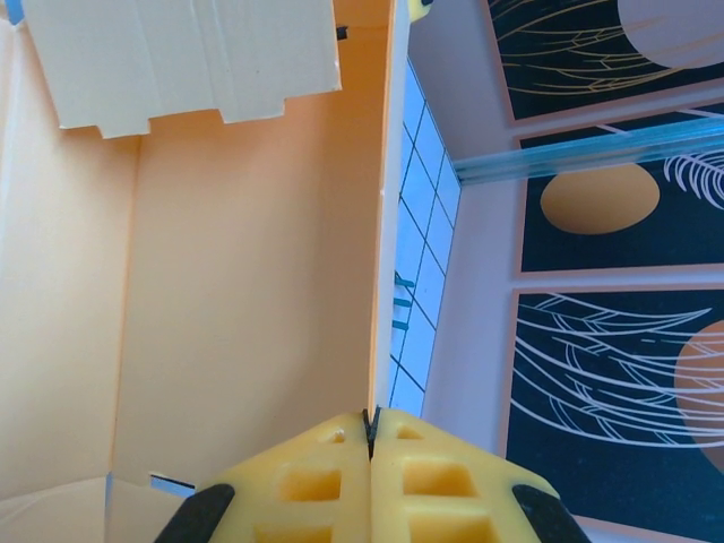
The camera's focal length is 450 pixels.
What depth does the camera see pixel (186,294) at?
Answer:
6.3 inches, roughly.
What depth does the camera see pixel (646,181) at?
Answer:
28.6 inches, roughly.
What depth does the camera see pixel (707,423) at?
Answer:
20.1 inches, roughly.
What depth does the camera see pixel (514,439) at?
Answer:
23.2 inches, roughly.
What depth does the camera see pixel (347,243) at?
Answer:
5.5 inches, roughly.
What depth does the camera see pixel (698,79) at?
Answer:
25.6 inches, roughly.
